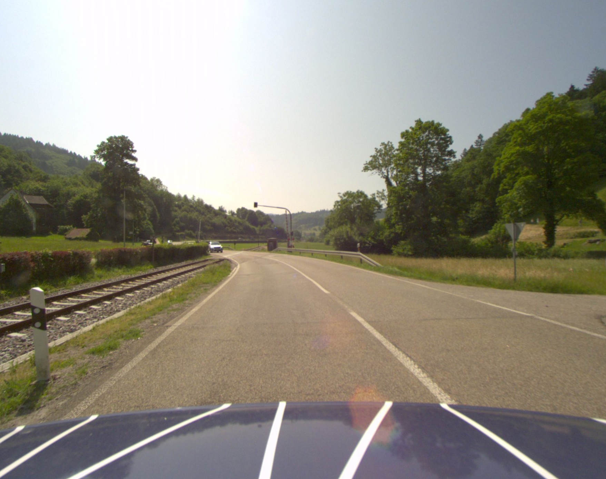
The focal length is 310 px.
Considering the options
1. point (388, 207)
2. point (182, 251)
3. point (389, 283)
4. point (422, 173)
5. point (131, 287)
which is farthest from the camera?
point (388, 207)

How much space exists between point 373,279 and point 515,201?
148 ft

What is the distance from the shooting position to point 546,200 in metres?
39.9

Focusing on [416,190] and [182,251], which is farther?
[416,190]

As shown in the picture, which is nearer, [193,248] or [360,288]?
[360,288]

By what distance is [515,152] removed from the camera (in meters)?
44.0

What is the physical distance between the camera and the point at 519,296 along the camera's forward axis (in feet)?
31.2

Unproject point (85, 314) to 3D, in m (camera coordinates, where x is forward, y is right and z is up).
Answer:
(8.02, -5.88, -2.00)

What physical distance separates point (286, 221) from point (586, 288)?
32.3 m

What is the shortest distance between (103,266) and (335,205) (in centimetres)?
4996

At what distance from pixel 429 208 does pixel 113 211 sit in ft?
222

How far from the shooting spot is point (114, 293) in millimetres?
11391

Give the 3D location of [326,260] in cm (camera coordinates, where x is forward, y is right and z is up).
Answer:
(2175, 148, -147)

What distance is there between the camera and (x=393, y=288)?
33.4 ft

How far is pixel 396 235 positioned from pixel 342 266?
35.6 meters

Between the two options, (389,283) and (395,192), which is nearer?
(389,283)

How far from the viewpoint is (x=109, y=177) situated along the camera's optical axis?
247 feet

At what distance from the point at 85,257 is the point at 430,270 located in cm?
1720

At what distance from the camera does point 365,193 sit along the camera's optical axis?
59.9 metres

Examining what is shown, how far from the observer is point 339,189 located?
62540 mm

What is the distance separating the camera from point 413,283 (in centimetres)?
1114

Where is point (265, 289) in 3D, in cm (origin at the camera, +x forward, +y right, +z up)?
(1112, -138, -179)

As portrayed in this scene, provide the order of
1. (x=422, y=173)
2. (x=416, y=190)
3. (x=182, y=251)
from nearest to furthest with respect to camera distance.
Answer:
(x=182, y=251) < (x=416, y=190) < (x=422, y=173)
